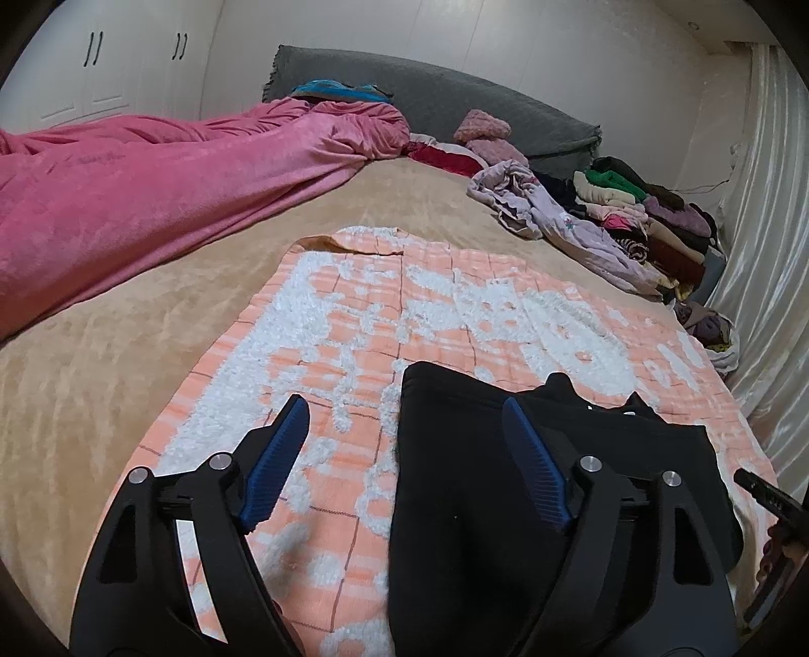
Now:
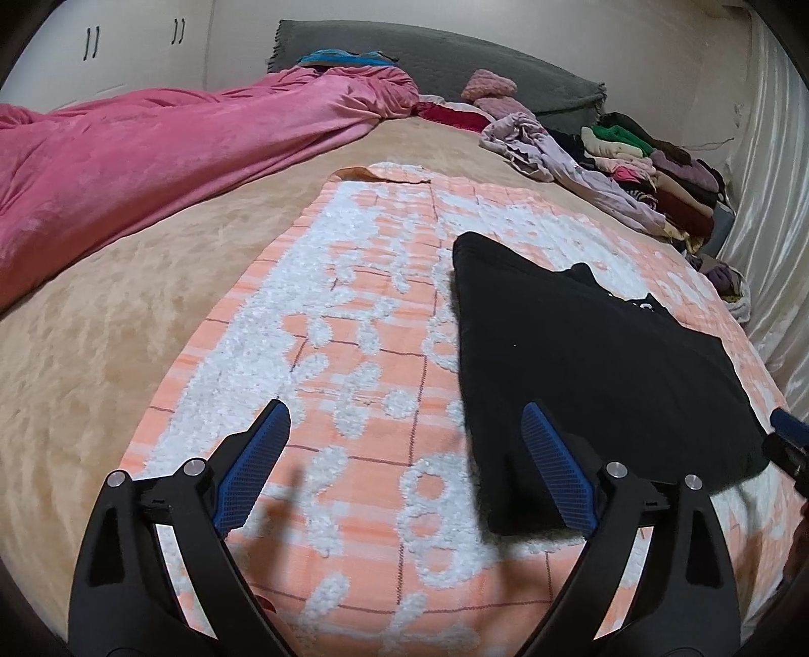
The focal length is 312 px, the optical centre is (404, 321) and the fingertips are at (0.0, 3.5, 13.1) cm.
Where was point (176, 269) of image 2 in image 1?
[117, 366]
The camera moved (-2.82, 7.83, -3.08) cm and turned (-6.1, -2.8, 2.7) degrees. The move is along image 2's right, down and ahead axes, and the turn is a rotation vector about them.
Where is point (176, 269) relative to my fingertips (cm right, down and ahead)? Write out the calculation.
In image 1: (117, 366)
Lens distortion: too large to triangulate
Depth by eye ≈ 22.6 cm
Right of the camera ≈ -20.8 cm
Down from the camera ≈ -4.8 cm
Offset = (right, down, depth) − fingertips = (-20.8, -4.8, 22.6) − (0.0, 3.5, 13.1) = (-20.8, -8.3, 9.5) cm
Between the fingers? no
